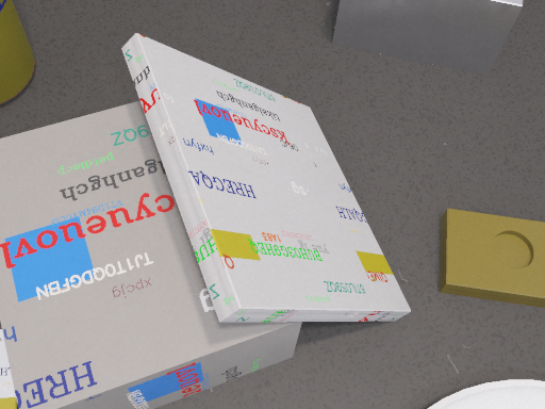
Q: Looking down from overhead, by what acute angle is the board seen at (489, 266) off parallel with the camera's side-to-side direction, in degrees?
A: 8
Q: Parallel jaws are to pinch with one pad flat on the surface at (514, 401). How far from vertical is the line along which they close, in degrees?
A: 29
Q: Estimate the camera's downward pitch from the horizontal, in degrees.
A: 62
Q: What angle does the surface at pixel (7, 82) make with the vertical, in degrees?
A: 0
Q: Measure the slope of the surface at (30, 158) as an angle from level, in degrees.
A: 0
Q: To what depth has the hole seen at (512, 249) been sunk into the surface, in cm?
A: 0.4
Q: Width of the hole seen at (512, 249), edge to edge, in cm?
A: 1.9
